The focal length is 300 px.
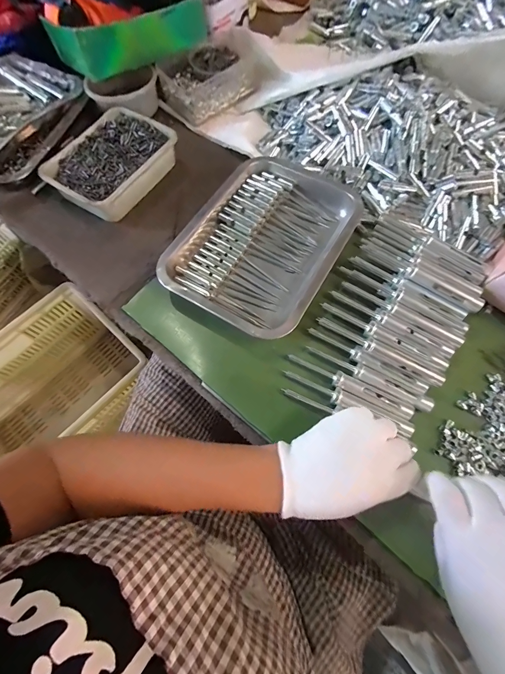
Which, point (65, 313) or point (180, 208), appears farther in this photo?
point (65, 313)

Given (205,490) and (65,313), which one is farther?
(65,313)

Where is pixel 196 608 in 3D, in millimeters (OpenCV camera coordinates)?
(-35, 170, 188)

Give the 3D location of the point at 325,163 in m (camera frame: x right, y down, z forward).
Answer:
(0.111, -0.264, 0.457)

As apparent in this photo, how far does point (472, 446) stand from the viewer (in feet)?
1.053

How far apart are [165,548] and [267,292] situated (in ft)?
0.949

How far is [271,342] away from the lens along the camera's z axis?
14.46 inches

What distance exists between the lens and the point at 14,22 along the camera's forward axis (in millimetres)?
524

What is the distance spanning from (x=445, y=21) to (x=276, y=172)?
434 millimetres

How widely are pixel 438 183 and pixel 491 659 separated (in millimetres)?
494

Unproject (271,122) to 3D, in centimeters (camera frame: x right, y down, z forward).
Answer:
(3.2, -36.5, 51.0)

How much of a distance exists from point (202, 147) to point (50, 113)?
231mm

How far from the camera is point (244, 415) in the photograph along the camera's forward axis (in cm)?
42.8

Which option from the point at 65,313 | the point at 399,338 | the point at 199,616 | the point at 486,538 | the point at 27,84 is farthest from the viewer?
the point at 65,313

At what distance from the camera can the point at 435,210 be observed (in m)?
0.418

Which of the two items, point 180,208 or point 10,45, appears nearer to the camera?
point 180,208

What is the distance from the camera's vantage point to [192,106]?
19.36 inches

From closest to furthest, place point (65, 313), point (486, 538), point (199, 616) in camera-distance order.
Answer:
1. point (199, 616)
2. point (486, 538)
3. point (65, 313)

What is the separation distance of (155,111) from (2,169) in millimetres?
259

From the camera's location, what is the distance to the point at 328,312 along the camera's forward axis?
1.237 ft

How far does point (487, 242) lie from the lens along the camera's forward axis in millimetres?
405

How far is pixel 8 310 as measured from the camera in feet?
3.097

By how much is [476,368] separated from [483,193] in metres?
0.253
